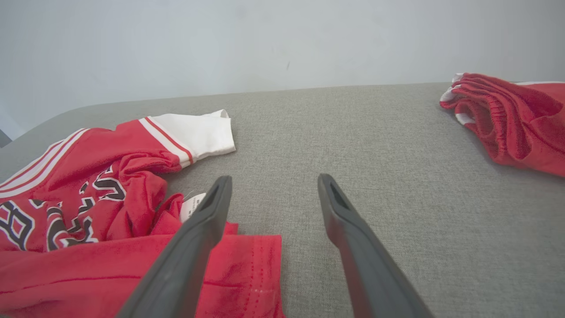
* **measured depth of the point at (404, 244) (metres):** 0.151
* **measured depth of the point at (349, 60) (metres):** 0.484
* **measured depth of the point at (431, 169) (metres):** 0.195
